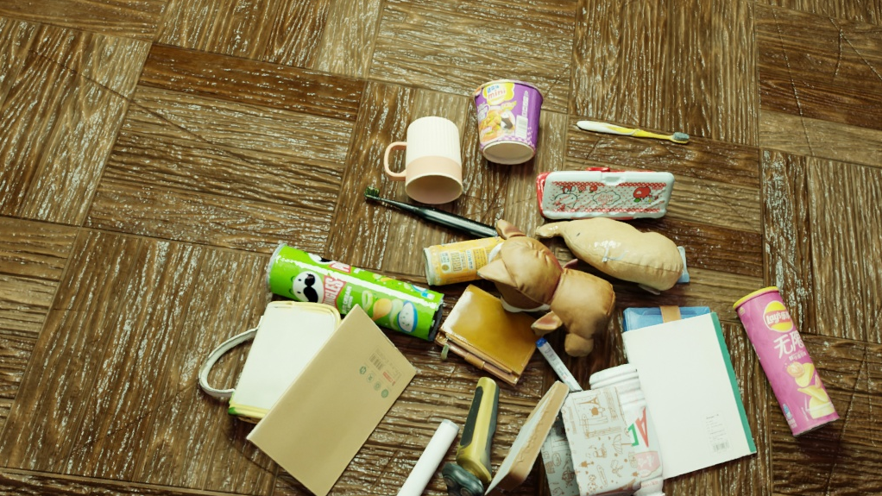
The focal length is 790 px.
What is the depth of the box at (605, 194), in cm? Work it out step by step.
Edge pixels: (536, 194), (671, 194)
Physical size across the view: about 20.6 cm
Size in the image = 671 - 536 = 135 px
Distance = focal length * physical size / size in the image = 790 * 20.6 / 135 = 120.5 cm
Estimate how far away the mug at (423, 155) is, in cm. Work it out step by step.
Edge pixels: (424, 116), (424, 203)
Physical size across the view: about 13.0 cm
Size in the image = 203 - 116 = 87 px
Distance = focal length * physical size / size in the image = 790 * 13.0 / 87 = 118.0 cm
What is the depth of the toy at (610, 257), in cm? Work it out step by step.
Edge pixels: (545, 224), (685, 274)
Physical size across the view: about 21.9 cm
Size in the image = sqrt((685 - 545)^2 + (274 - 224)^2) = 149 px
Distance = focal length * physical size / size in the image = 790 * 21.9 / 149 = 116.1 cm
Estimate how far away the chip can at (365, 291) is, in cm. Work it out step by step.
Edge pixels: (269, 265), (441, 318)
Physical size across the view: about 24.7 cm
Size in the image = sqrt((441 - 269)^2 + (318 - 265)^2) = 180 px
Distance = focal length * physical size / size in the image = 790 * 24.7 / 180 = 108.4 cm
